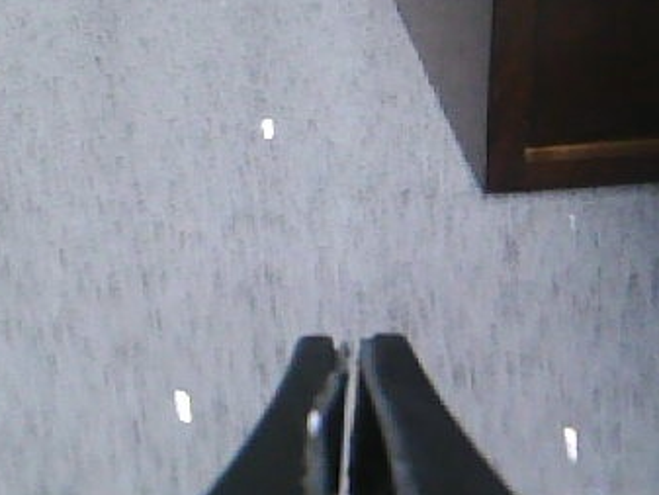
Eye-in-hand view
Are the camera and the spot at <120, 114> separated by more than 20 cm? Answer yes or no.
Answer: yes
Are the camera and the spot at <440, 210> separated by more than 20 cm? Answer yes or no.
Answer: yes
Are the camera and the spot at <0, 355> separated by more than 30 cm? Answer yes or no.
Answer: no
